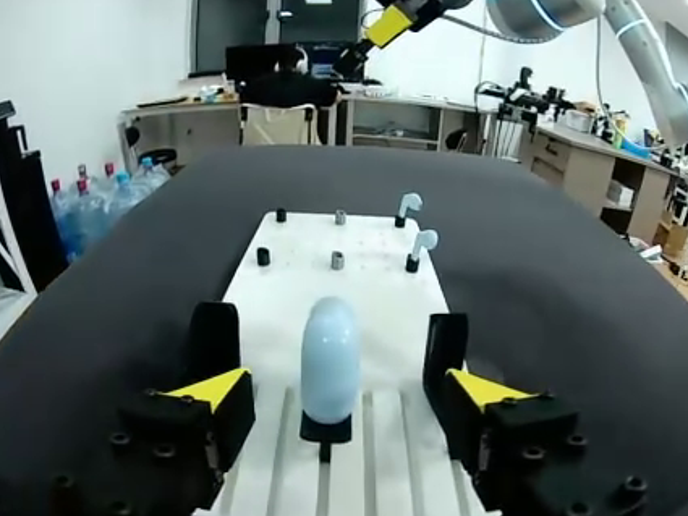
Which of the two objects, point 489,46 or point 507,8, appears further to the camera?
point 489,46

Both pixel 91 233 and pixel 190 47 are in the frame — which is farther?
pixel 190 47

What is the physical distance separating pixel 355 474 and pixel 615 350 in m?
0.22

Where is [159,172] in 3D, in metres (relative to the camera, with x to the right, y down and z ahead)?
(-1.005, -0.458, 1.619)

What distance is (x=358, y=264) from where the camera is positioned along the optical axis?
0.916 feet

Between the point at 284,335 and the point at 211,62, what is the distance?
306.3cm

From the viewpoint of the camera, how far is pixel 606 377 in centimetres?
17.4

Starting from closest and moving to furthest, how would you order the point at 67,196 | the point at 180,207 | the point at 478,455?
1. the point at 478,455
2. the point at 180,207
3. the point at 67,196

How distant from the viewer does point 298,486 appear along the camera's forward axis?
4.76 inches

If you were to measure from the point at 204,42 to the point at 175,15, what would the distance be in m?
0.42

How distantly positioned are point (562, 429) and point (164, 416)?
0.304ft

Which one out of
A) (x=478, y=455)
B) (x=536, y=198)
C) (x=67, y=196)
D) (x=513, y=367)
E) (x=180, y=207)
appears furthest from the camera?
(x=67, y=196)

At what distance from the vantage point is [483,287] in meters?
0.27

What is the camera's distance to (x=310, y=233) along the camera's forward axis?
322mm

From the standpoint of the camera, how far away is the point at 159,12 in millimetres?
2025

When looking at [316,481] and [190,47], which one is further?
[190,47]

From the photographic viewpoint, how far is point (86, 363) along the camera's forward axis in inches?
6.63

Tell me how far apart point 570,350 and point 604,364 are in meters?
0.03

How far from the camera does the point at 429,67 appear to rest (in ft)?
7.39

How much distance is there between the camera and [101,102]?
5.666 feet

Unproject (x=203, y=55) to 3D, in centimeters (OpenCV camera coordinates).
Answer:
(-124.3, -176.1, 242.2)

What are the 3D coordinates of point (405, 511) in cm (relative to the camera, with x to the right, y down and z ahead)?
(2.5, 10.6, 11.1)

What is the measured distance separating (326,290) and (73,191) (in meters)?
1.87
